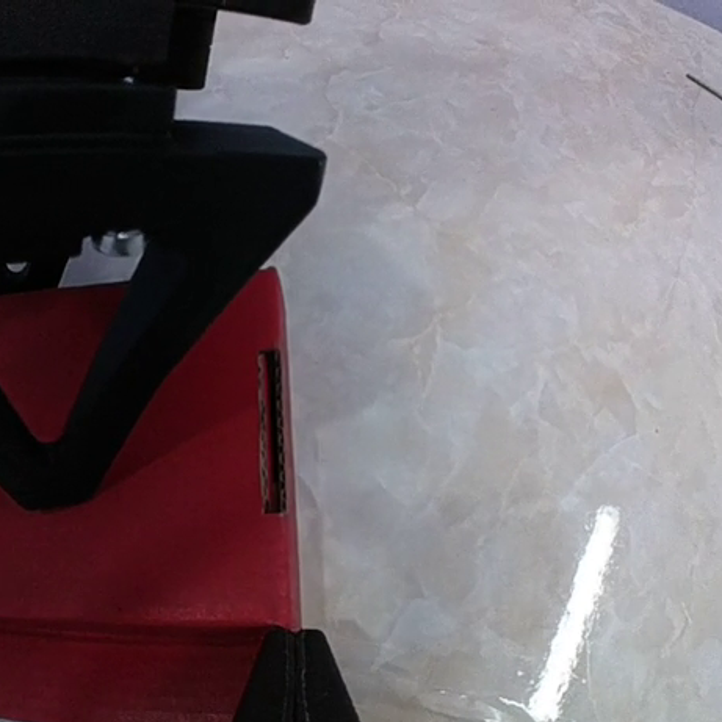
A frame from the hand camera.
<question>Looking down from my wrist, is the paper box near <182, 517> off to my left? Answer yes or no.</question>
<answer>yes</answer>
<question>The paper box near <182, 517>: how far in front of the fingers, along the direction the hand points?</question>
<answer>approximately 1.7 cm</answer>
